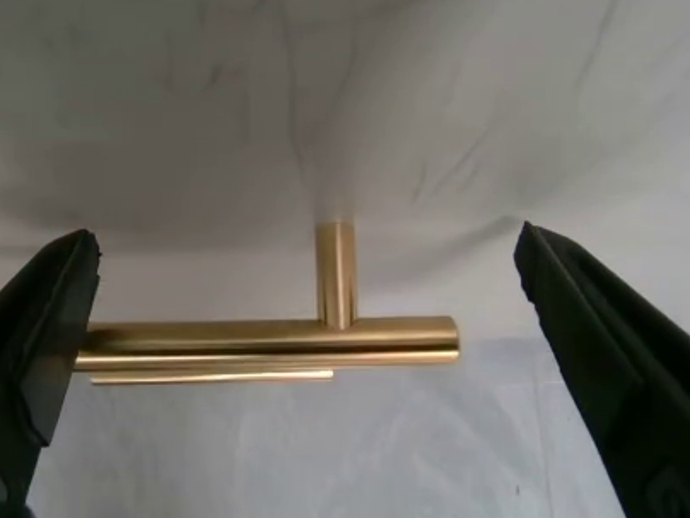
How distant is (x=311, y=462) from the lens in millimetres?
491

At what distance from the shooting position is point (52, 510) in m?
0.462

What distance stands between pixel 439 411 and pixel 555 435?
102 mm

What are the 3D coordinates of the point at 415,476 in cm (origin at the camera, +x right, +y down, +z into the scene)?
(5.9, 18.8, 49.8)

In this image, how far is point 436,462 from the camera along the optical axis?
0.502m

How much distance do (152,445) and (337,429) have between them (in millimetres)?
165

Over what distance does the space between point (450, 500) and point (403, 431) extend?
67 millimetres

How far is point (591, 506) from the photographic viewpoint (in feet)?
1.658

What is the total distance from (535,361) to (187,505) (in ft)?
1.098

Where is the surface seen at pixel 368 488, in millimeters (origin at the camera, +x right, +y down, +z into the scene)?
(18, 199, 492)

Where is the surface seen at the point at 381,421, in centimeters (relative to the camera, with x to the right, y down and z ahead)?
(3.1, 14.4, 50.5)

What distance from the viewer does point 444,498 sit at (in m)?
0.496

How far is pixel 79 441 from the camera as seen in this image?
475 millimetres

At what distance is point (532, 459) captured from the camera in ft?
1.676

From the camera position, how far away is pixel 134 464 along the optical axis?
476mm

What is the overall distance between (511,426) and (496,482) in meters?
0.050

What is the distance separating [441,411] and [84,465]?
0.322m

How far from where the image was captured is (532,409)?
521 millimetres
